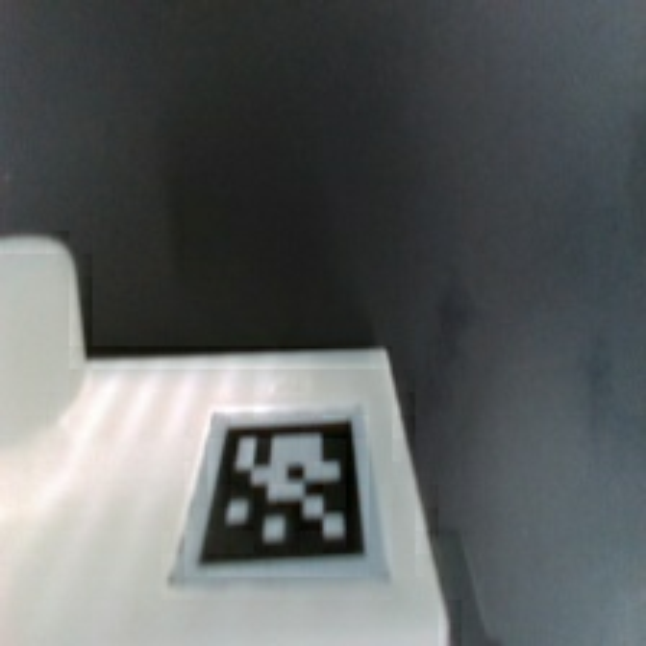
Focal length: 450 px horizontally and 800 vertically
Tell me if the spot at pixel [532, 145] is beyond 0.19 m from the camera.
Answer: No
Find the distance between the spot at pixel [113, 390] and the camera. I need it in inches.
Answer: Depth: 3.1 in.
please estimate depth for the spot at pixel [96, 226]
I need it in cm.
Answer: 8.3 cm.
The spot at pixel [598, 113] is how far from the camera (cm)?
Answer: About 8.1 cm from the camera.
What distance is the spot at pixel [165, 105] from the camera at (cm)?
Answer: The camera is 8.0 cm from the spot at pixel [165, 105].
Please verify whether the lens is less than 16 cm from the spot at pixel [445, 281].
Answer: Yes
